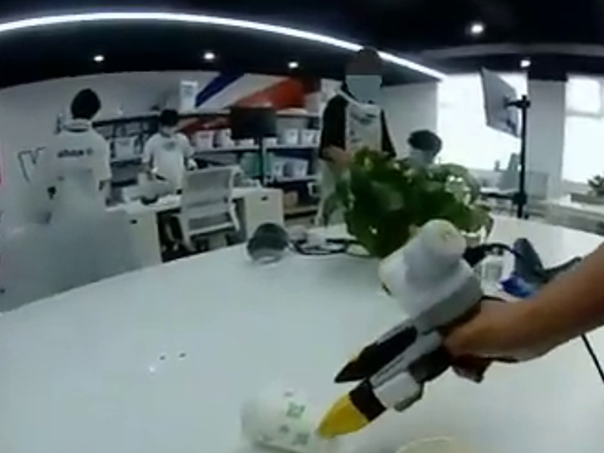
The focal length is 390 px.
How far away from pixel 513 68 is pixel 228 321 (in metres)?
6.249

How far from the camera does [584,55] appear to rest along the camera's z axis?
4131mm

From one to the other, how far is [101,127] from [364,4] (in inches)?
141.63

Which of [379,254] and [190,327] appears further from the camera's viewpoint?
[379,254]

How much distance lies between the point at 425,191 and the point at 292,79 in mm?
6493

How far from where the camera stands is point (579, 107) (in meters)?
4.478

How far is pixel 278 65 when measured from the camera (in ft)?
20.744

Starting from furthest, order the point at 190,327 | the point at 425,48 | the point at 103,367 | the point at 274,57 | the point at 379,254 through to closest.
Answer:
the point at 274,57, the point at 425,48, the point at 379,254, the point at 190,327, the point at 103,367

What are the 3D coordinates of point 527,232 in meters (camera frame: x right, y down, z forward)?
(0.987, -0.012, 1.517)

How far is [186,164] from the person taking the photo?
4.374 meters

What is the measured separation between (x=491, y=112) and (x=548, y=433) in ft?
6.641

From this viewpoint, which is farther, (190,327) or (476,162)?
(476,162)

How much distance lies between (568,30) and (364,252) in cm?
489.4

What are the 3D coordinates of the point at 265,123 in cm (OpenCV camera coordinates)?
(-45.0, -120.4, 443.0)

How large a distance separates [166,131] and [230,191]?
158.3 cm

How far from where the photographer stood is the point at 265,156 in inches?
170.35

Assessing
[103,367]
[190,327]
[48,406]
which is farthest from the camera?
[190,327]

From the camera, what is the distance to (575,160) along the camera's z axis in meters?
4.537

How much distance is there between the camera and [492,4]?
3.647 meters

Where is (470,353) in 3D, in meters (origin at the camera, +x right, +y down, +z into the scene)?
(0.133, 0.098, 0.274)

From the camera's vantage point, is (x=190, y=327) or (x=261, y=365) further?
(x=190, y=327)

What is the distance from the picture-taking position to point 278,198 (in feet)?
11.504

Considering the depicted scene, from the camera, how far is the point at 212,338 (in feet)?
2.115
